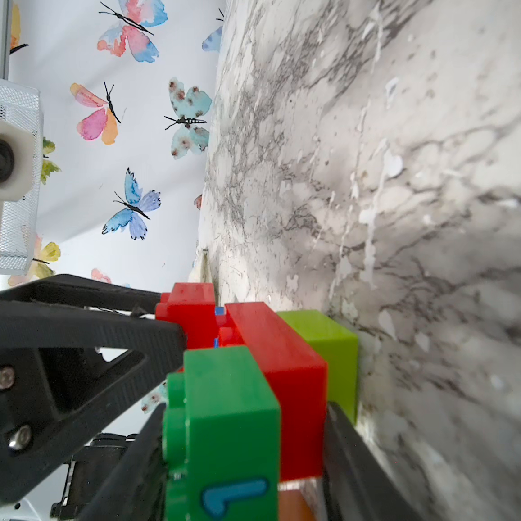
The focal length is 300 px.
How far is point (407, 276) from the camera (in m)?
0.09
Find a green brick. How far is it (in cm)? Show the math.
Pixel: (221, 419)
Edges: (163, 434), (279, 434)
Size in the image = 279 - 163 = 116 px
Physical size ≈ 2.5 cm
Depth = focal length * physical size / size in the image = 300 * 2.5 / 116 = 6.5 cm
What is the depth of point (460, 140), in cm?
7.7
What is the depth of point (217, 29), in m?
0.63
